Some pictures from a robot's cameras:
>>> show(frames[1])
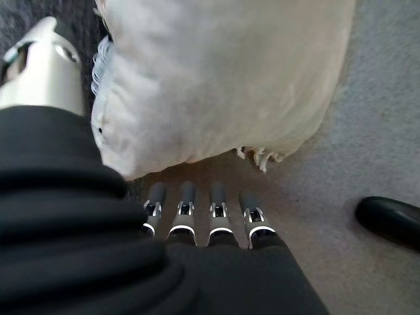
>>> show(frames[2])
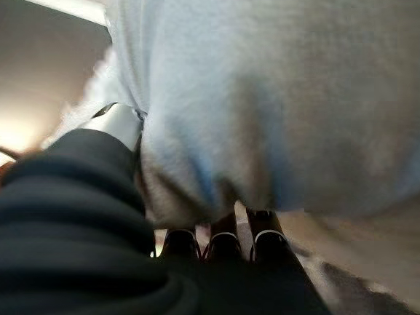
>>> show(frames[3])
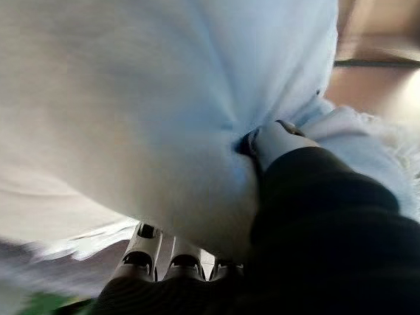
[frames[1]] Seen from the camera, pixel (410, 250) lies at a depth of 33.9 cm.
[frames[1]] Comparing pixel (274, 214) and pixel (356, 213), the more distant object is pixel (274, 214).
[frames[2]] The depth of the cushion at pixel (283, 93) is 6.7 cm.
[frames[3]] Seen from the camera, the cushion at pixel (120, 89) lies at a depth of 7.5 cm.
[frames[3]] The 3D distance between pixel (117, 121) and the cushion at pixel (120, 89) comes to 1.0 cm.
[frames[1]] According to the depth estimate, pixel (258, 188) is 42.3 cm from the camera.
